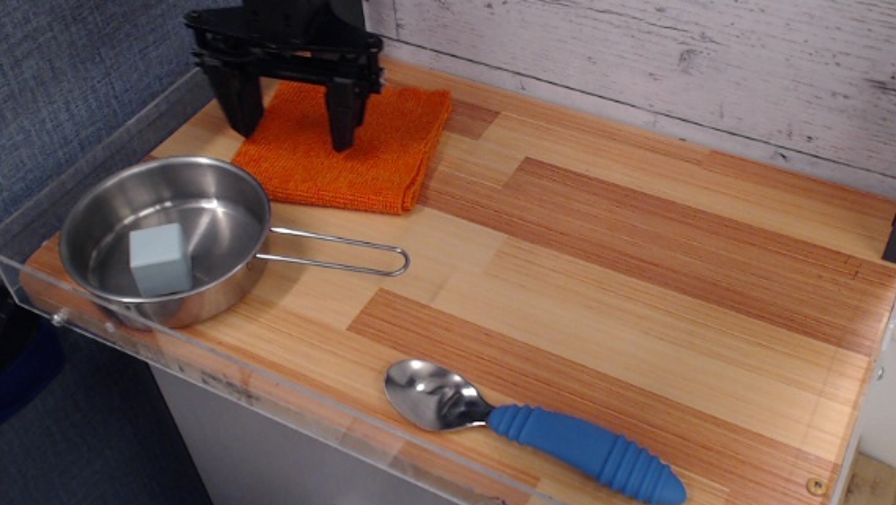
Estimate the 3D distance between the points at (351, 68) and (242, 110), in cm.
7.2
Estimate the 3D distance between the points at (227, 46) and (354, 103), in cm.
7.1
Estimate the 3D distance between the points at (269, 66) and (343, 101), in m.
0.04
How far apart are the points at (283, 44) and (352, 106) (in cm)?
4.5
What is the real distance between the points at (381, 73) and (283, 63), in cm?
5.0
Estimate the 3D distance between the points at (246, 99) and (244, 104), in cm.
0.3
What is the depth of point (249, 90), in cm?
51.4
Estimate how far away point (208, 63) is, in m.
0.48
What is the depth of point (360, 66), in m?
0.48
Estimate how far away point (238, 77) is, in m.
0.50
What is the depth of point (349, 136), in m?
0.50
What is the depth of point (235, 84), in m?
0.49
